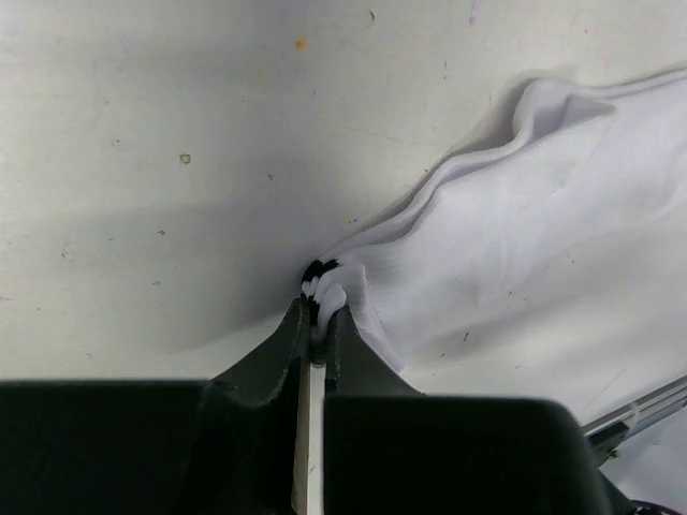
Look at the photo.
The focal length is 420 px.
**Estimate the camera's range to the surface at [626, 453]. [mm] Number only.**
630

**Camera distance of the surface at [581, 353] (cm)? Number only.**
31.4

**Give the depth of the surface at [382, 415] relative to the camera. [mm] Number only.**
32

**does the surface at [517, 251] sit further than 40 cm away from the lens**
nope

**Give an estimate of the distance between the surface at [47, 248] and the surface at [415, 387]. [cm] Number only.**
18.4

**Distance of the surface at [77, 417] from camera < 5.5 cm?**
yep

